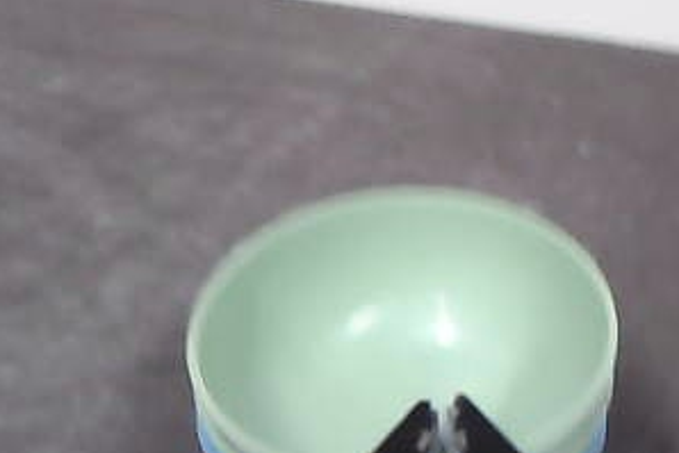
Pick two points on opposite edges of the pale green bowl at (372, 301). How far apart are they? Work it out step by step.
Physical size ≈ 13.2 cm
Edges: (190, 371), (613, 314)
Size in the image = √((613 − 190)² + (371 − 314)²) = 427 px
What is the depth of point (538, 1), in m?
0.775
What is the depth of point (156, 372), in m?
0.430
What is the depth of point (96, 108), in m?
0.638
